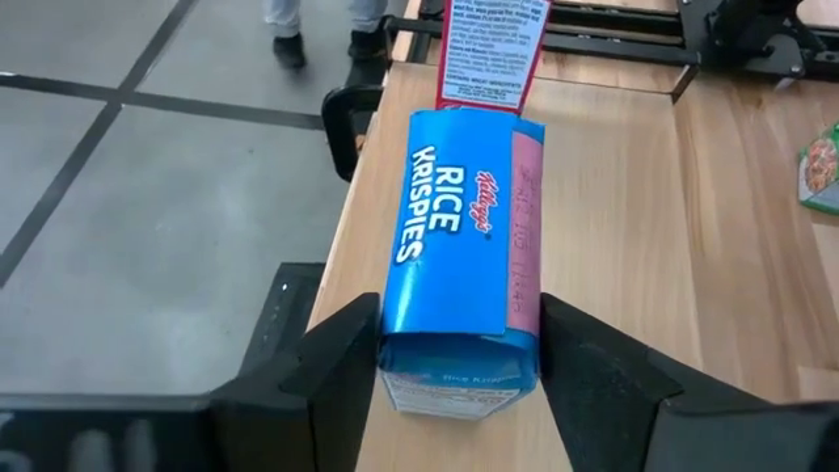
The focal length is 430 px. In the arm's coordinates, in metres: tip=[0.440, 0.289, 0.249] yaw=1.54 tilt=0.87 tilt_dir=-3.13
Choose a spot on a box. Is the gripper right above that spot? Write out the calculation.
Box: pixel (459, 353)
Where the gripper would land: (461, 313)
Error right in the image ≈ -0.002 m
Error up in the image ≈ -0.014 m
Image right, in the arm's axes = (cos(yaw), sin(yaw)) = (cos(1.54), sin(1.54)) = (0.031, 1.000)
Image up, in the arm's axes = (-sin(yaw), cos(yaw)) = (-1.000, 0.031)
Move = error right × image right + error up × image up = -0.002 × (0.031, 1.000) + (-0.014) × (-1.000, 0.031) = (0.014, -0.002) m
Target = tip + move = (0.440, 0.289) + (0.014, -0.002) = (0.454, 0.287) m
Length of the move = √(0.014² + (-0.002)²) = 0.014 m
Lined up (within 0.02 m)? 0.014 < 0.02, so yes
